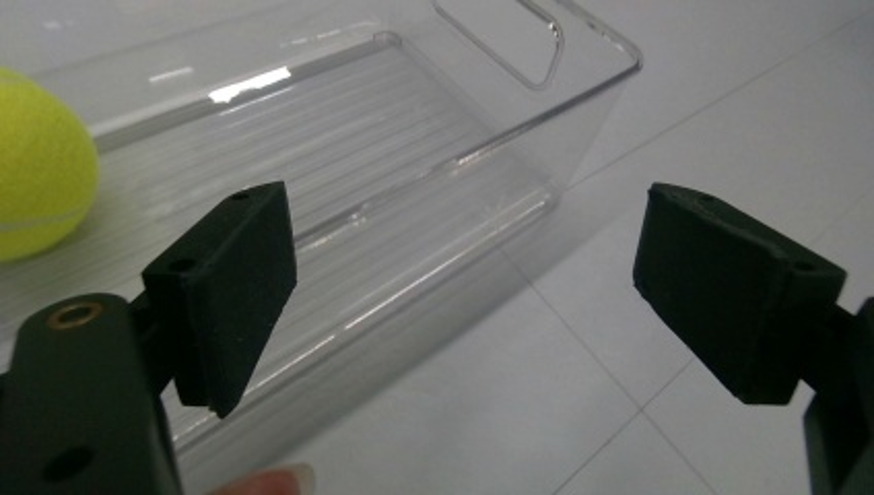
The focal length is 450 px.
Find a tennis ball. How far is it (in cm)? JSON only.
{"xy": [46, 145], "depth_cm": 14.3}
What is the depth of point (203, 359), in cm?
7.1
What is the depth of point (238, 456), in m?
0.14
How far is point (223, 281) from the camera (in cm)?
7.3
